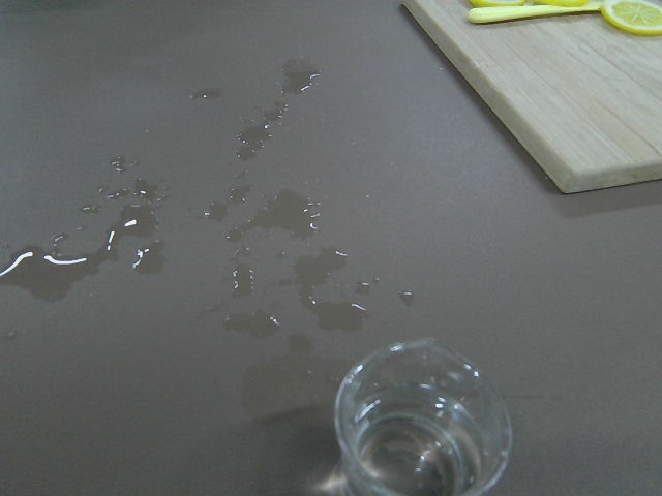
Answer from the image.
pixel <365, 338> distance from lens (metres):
0.228
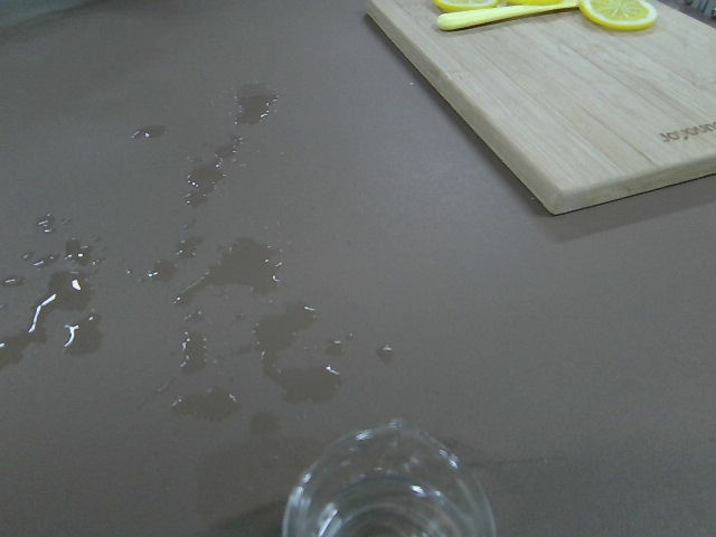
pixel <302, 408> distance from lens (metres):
0.214
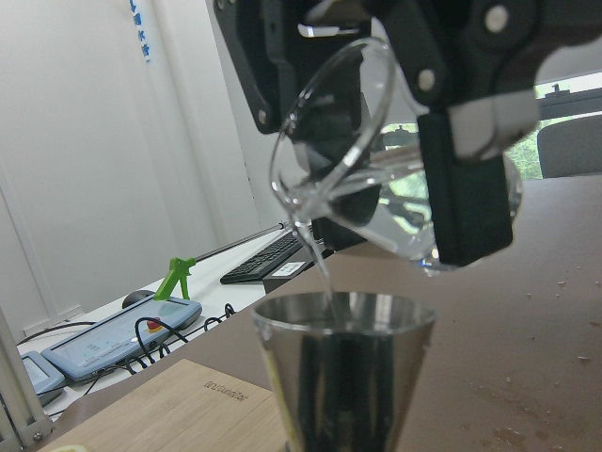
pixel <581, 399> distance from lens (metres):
0.384
